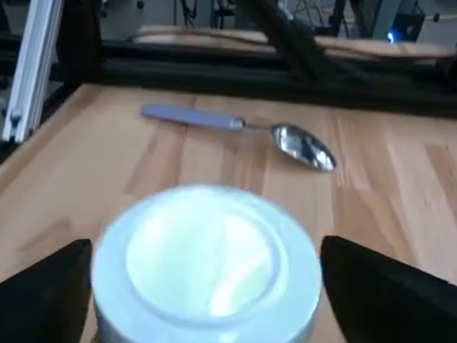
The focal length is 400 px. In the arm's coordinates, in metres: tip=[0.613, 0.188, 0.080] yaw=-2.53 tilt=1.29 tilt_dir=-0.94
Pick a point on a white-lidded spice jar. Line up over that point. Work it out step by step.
White-lidded spice jar: at (205, 285)
Spot straight below the gripper: (217, 260)
Gap right in the picture ≈ -0.004 m
Gap up in the picture ≈ -0.027 m
Picture right, in the arm's axes = (cos(yaw), sin(yaw)) = (cos(-2.53), sin(-2.53)) = (-0.819, -0.574)
Picture up, in the arm's axes = (-sin(yaw), cos(yaw)) = (0.574, -0.819)
Move = gap right × picture right + gap up × picture up = -0.004 × (-0.819, -0.574) + (-0.027) × (0.574, -0.819) = (-0.012, 0.024) m
Target = tip + move = (0.613, 0.188) + (-0.012, 0.024) = (0.601, 0.212) m
Distance to move = √((-0.012)² + 0.024²) = 0.027 m
Lined up before the move (within 0.02 m)? 0.027 ≥ 0.02, so no
